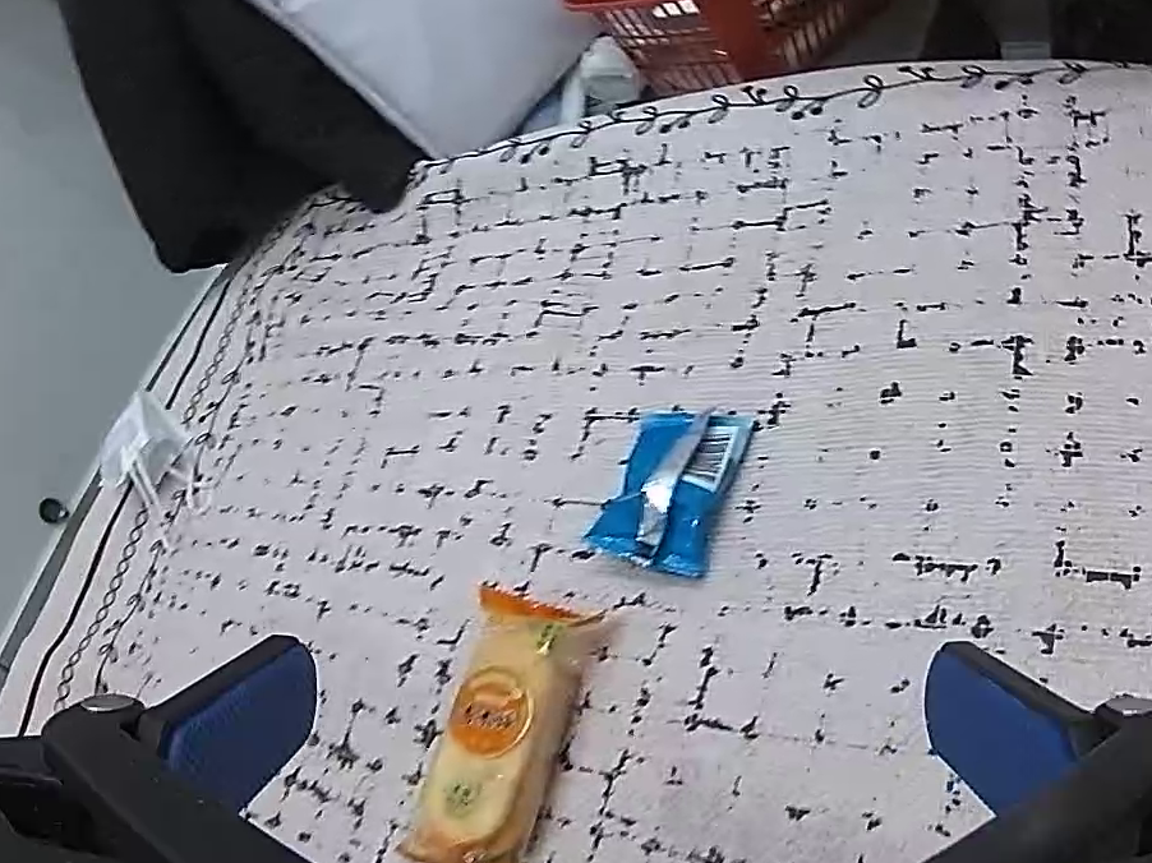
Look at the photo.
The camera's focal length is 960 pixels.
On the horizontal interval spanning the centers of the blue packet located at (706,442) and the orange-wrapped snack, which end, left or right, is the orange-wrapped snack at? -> Left.
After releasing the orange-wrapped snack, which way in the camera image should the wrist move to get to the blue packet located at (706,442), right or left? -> Right.
